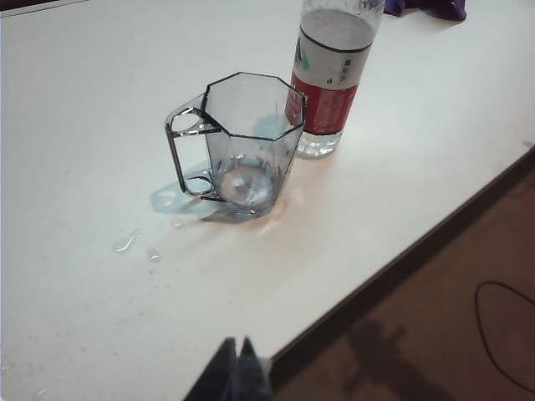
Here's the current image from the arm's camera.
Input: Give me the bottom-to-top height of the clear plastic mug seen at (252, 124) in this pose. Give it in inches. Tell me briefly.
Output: Its top is 4.1 in up.
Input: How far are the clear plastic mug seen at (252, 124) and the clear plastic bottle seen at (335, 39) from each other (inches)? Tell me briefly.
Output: Roughly 3.9 in in a straight line.
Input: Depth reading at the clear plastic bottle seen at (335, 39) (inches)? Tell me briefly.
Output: Roughly 11.9 in from the viewpoint.
